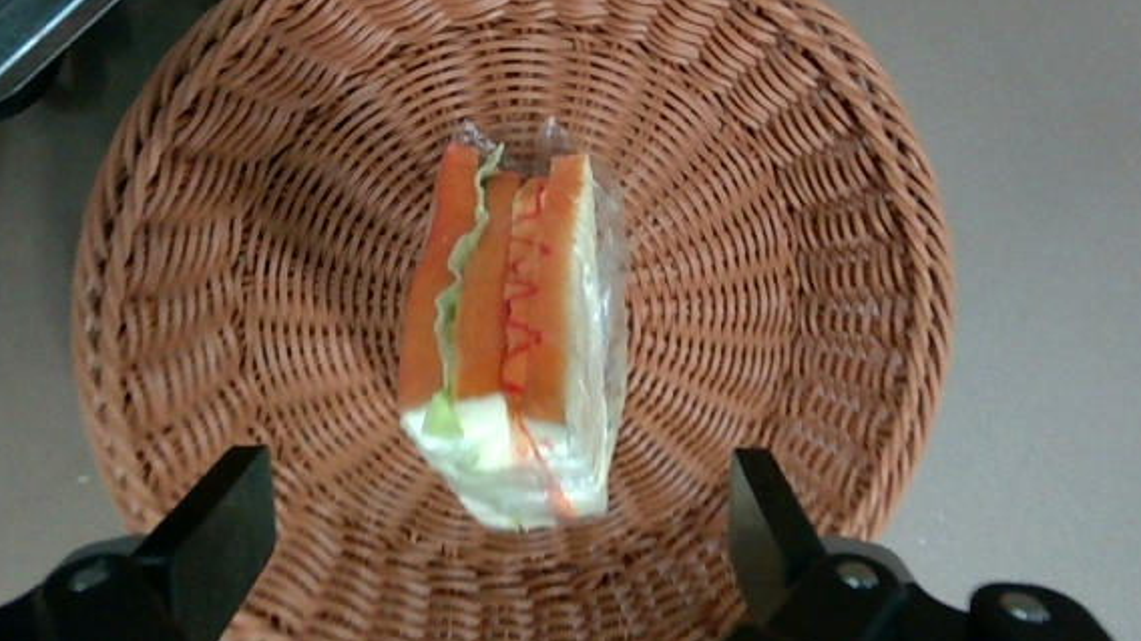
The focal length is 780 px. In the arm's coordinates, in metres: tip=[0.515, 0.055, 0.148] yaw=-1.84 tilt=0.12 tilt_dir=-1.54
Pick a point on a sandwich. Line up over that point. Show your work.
Sandwich: at (509, 332)
Where the gripper would land: (504, 429)
Error right in the picture ≈ 0.002 m
Error up in the picture ≈ 0.018 m
Picture right, in the arm's axes = (cos(yaw), sin(yaw)) = (cos(-1.84), sin(-1.84)) = (-0.266, -0.964)
Picture up, in the arm's axes = (-sin(yaw), cos(yaw)) = (0.964, -0.266)
Move = error right × picture right + error up × picture up = 0.002 × (-0.266, -0.964) + 0.018 × (0.964, -0.266) = (0.017, -0.007) m
Goal = tip + move = (0.515, 0.055) + (0.017, -0.007) = (0.532, 0.048) m
Distance to move = √(0.017² + (-0.007)²) = 0.018 m
Lined up before the move (within 0.02 m)? 0.018 < 0.02, so yes
